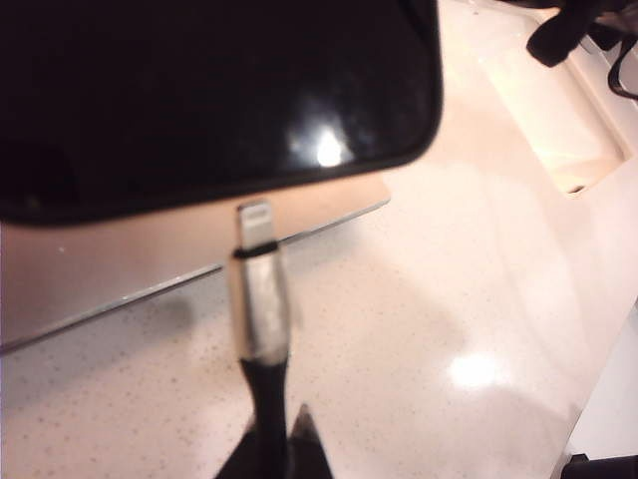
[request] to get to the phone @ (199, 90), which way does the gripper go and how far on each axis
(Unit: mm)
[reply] Left: 8 millimeters, up: 67 millimeters, back: 3 millimeters.
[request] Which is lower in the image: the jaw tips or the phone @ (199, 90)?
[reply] The jaw tips.
